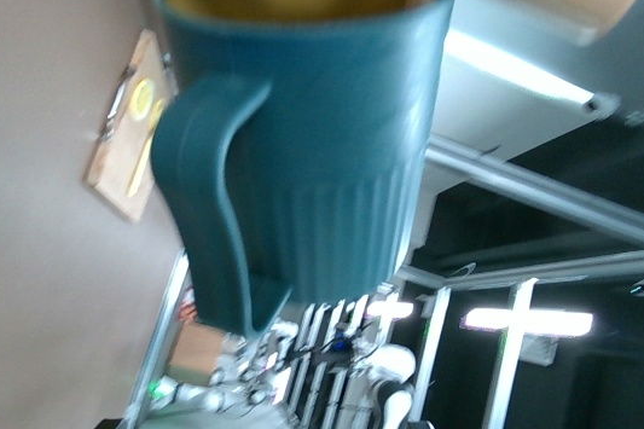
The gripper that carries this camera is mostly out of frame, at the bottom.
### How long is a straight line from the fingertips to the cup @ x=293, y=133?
10.1 cm away.

